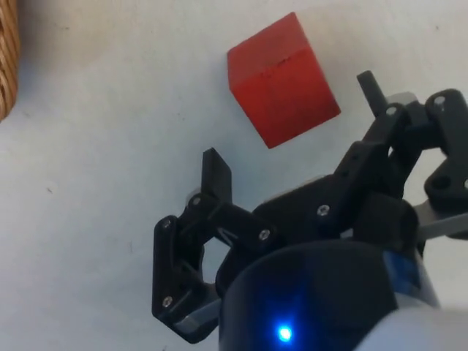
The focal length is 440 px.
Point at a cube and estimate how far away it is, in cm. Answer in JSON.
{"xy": [281, 80], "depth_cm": 24.3}
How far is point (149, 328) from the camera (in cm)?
48.1
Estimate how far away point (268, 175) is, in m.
0.350
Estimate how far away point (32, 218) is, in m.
0.369
